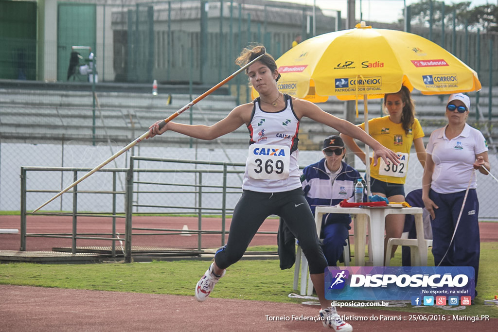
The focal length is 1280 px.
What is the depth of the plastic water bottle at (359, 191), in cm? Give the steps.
Edge pixels: (359, 178), (359, 202)
Physical size ~ 23.9 cm
Size in the image = 202 - 178 = 24 px
Distance = focal length * physical size / size in the image = 1280 * 23.9 / 24 = 1274.7 cm
